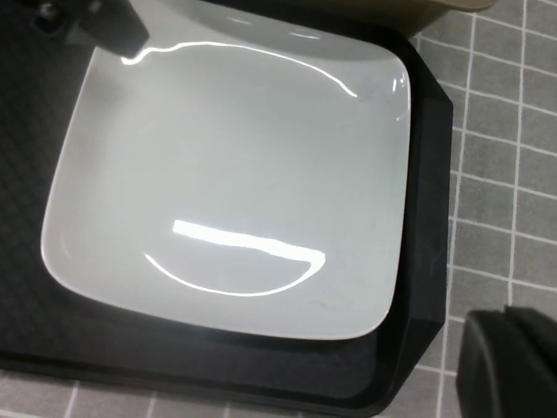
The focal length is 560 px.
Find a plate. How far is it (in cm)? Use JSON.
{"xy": [224, 214], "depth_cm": 39.7}
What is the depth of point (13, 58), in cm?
40.8
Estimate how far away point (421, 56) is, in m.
0.48
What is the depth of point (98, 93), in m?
0.40
